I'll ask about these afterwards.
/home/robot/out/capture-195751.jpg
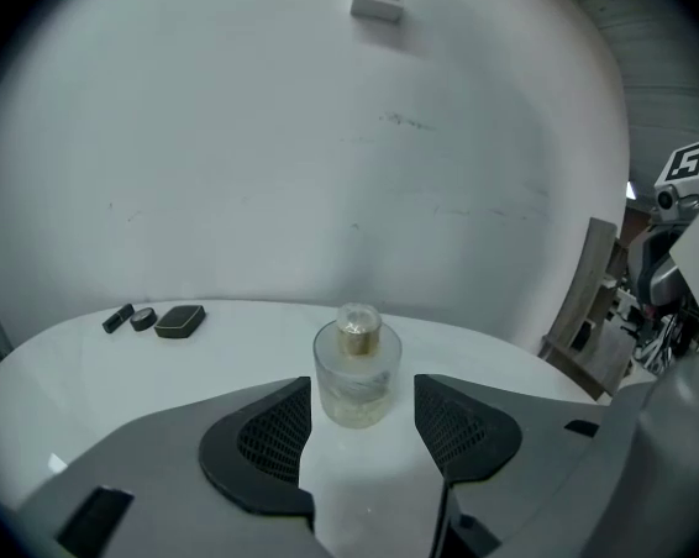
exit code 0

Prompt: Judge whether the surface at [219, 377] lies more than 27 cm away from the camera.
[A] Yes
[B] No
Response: B

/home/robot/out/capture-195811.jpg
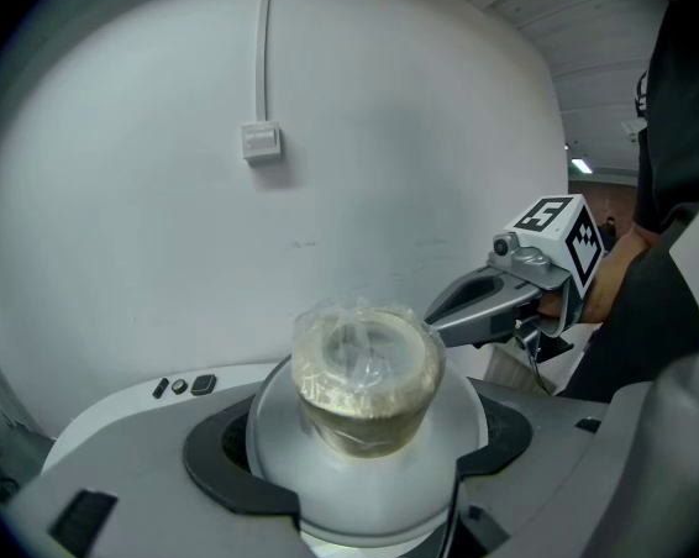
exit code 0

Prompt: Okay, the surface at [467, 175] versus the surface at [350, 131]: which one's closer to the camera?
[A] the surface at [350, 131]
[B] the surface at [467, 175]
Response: A

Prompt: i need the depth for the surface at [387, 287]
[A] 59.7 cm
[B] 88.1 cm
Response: A

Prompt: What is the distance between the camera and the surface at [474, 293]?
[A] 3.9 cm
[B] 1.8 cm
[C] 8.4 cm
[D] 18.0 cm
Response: D

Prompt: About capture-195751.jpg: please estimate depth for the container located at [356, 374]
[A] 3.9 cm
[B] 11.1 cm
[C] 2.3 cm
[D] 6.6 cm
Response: B

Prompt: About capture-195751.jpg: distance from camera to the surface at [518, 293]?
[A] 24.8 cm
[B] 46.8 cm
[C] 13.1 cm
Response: B

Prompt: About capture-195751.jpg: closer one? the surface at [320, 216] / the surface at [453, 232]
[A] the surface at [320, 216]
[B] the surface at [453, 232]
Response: A

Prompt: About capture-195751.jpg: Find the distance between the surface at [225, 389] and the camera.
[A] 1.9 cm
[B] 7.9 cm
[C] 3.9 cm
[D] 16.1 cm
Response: D

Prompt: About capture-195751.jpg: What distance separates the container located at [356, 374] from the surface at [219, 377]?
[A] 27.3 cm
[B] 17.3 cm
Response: B

